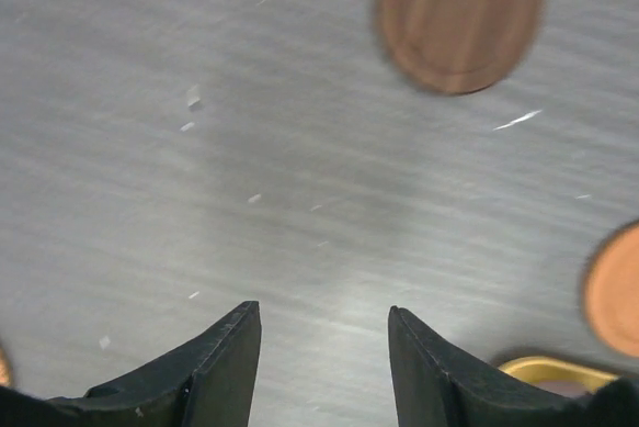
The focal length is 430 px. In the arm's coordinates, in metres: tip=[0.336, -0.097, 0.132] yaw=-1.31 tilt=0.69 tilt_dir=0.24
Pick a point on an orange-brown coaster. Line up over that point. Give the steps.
Orange-brown coaster: pixel (456, 46)
Spot straight below the gripper: (321, 256)
Gap right in the image ≈ 0.073 m
Gap up in the image ≈ 0.117 m
Image right, in the arm's axes = (cos(yaw), sin(yaw)) = (cos(-1.31), sin(-1.31)) = (0.258, -0.966)
Image up, in the arm's axes = (-sin(yaw), cos(yaw)) = (0.966, 0.258)
Move = gap right × image right + gap up × image up = 0.073 × (0.258, -0.966) + 0.117 × (0.966, 0.258) = (0.132, -0.040) m
Goal = tip + move = (0.336, -0.097) + (0.132, -0.040) = (0.468, -0.137) m
Length of the move = √(0.132² + (-0.040)²) = 0.138 m
Lined up to begin with (within 0.02 m)? 0.138 ≥ 0.02, so no
